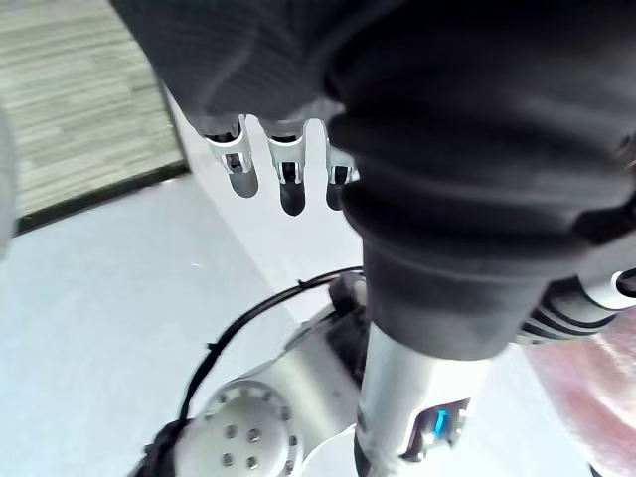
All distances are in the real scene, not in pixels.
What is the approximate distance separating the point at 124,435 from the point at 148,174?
0.705 m

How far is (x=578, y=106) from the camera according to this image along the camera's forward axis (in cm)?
4.2

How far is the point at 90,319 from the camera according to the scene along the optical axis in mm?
702

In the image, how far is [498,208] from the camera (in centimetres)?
5.1

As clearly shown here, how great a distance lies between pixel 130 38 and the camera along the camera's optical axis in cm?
68.9

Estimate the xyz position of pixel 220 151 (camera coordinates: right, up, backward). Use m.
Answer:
(-0.051, 0.046, -0.143)

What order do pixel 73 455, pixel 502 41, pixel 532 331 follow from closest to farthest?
1. pixel 502 41
2. pixel 532 331
3. pixel 73 455

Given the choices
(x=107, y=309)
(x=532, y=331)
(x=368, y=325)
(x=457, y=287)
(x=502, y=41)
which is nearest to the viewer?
(x=502, y=41)

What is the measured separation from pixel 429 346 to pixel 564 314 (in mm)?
166

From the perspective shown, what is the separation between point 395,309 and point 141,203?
0.992m

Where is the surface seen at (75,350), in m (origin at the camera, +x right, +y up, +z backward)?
(-0.556, -0.223, -0.665)

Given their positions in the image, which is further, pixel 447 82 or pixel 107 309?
pixel 107 309

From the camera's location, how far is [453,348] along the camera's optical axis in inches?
2.77

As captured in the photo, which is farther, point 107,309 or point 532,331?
point 107,309

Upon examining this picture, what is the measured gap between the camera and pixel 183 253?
82.7 cm

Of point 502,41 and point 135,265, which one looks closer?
point 502,41

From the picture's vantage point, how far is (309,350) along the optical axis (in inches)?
6.50

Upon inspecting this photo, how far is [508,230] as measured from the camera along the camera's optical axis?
0.053 metres

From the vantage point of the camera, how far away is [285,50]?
68mm

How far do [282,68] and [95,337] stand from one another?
83.7 centimetres

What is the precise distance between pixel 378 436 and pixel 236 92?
12.6cm

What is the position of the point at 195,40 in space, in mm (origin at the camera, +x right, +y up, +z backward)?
(-30, 47, -68)

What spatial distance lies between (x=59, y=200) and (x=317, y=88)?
106.6 cm
